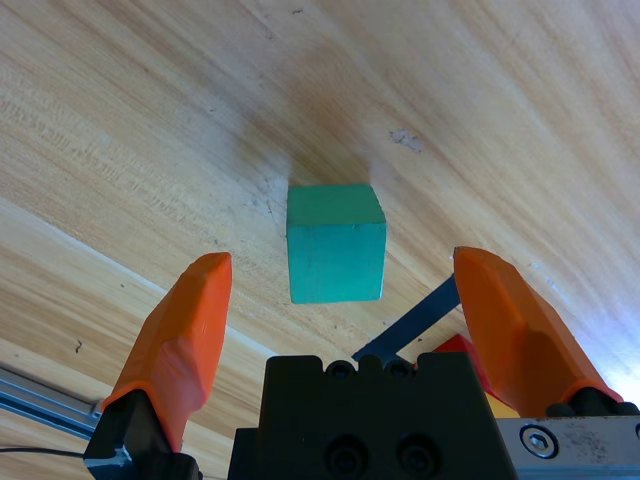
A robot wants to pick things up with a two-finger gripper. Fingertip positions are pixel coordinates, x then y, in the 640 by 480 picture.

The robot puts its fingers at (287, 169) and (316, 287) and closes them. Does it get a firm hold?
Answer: Yes

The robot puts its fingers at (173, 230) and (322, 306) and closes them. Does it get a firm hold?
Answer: No

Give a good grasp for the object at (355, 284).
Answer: [[265, 233], [396, 228]]

